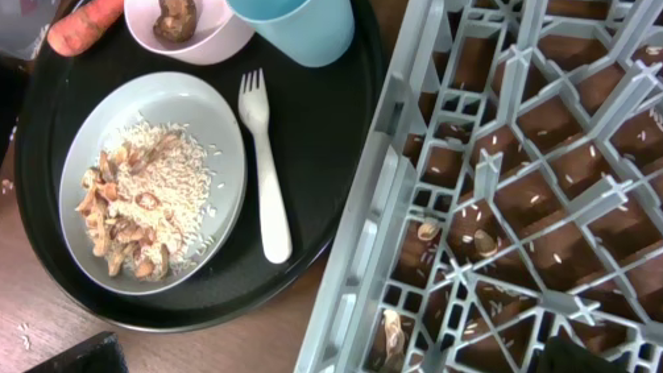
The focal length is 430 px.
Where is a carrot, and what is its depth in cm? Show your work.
Location: (79, 29)
Edges: (87, 4), (106, 30)
Size in pixels = √((106 - 87)² + (30 - 4)²) = 32 px
Physical size ≈ 2.9 cm
Depth = focal length · physical size / size in pixels = 430 · 2.9 / 32 = 39.0 cm
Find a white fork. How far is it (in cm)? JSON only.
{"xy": [255, 111], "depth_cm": 33.8}
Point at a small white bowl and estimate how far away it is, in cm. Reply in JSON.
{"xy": [222, 36], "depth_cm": 32.5}
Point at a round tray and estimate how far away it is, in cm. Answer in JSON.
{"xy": [322, 98], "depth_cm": 33.4}
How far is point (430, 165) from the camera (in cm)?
29.5
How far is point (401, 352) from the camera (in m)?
0.276
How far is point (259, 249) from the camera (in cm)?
32.8
